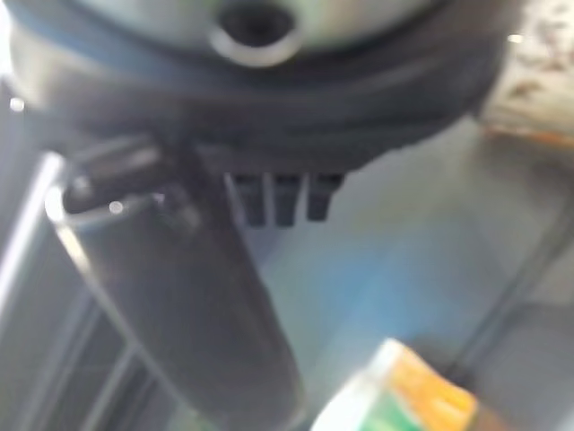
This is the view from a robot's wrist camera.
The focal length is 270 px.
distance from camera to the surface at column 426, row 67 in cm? 4.9
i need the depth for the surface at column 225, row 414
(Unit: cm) 7.6
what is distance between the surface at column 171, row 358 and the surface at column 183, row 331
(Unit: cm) 0.8
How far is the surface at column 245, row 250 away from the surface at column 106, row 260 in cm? 2.8
